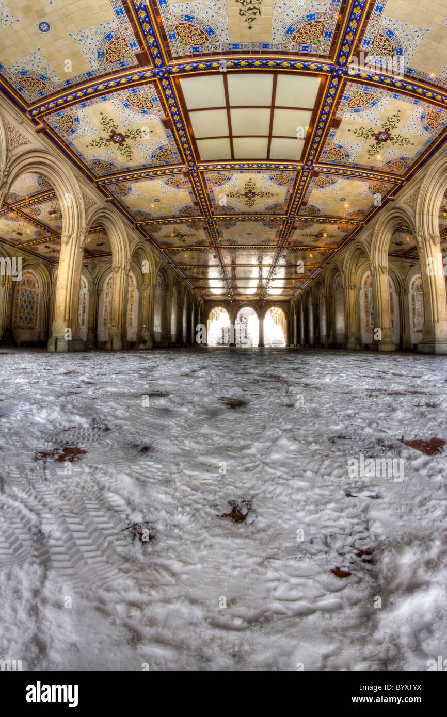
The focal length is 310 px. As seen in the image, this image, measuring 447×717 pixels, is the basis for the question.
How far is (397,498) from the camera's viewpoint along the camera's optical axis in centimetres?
89

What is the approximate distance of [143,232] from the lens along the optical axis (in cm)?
1353

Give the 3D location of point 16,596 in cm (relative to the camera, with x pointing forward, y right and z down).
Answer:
(56, -37, 42)

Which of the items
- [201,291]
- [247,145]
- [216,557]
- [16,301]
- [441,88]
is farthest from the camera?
[201,291]

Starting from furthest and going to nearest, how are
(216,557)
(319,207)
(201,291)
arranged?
(201,291) → (319,207) → (216,557)

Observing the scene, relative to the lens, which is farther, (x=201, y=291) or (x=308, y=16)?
(x=201, y=291)

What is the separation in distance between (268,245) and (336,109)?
7.88 metres

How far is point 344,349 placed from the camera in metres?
15.4

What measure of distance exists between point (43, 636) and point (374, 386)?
2.72 m

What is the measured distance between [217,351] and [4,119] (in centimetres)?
854

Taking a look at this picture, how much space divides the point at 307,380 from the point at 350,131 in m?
7.89

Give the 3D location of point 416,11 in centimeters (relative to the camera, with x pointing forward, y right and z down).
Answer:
(535, 328, -591)

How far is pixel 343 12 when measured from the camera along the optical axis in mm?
5398

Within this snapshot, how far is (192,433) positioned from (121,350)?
1092 cm

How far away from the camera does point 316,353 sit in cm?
1002

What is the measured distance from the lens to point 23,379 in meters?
2.95

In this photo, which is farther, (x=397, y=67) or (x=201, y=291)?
(x=201, y=291)

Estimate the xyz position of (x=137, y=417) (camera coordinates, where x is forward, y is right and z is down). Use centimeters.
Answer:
(172, -47, 32)

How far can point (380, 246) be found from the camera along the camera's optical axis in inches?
476

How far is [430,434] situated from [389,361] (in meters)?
4.87

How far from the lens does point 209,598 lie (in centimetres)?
58

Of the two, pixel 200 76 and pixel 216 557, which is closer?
pixel 216 557

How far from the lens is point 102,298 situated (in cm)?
1703
